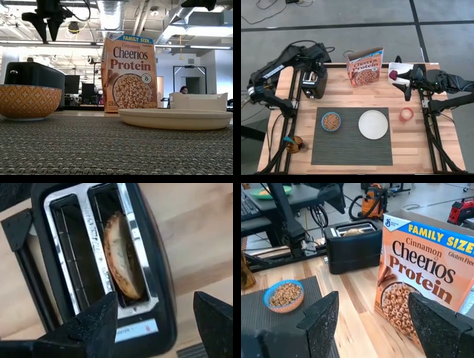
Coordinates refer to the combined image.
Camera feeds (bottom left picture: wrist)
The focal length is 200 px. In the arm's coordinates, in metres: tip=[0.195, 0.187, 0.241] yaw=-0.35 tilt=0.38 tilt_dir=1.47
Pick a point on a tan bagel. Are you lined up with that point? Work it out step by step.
Tan bagel: pixel (122, 254)
Spot straight below the gripper: (157, 287)
Error right in the image ≈ -0.034 m
Error up in the image ≈ 0.032 m
Image right, in the arm's axes = (cos(yaw), sin(yaw)) = (cos(-0.35), sin(-0.35)) = (0.939, -0.343)
Image up, in the arm's axes = (-sin(yaw), cos(yaw)) = (0.343, 0.939)
Move = error right * image right + error up * image up = -0.034 * (0.939, -0.343) + 0.032 * (0.343, 0.939) = (-0.021, 0.042) m
New position = tip + move = (0.195, 0.187) + (-0.021, 0.042) = (0.174, 0.229) m
Length of the move = sqrt((-0.021)^2 + 0.042^2) = 0.047 m
Lined up (within 0.02 m)? 0.047 >= 0.02, so no
